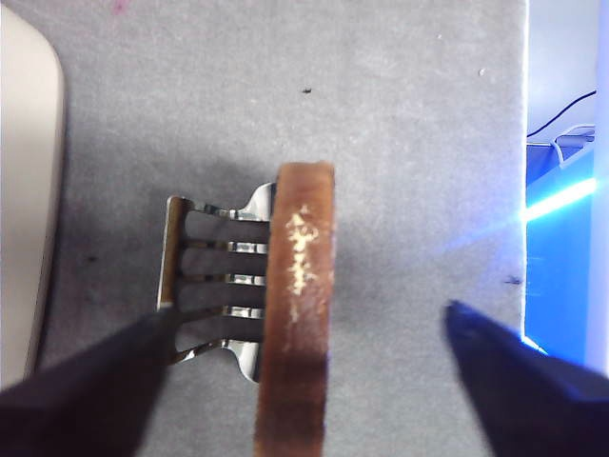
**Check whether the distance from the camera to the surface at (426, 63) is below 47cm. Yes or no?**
Yes

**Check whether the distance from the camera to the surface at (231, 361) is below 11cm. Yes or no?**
No

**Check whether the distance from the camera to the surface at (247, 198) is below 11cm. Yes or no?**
No

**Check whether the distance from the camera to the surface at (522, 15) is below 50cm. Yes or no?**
Yes

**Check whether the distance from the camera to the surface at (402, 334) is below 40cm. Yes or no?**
Yes

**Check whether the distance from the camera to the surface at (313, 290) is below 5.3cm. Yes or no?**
No

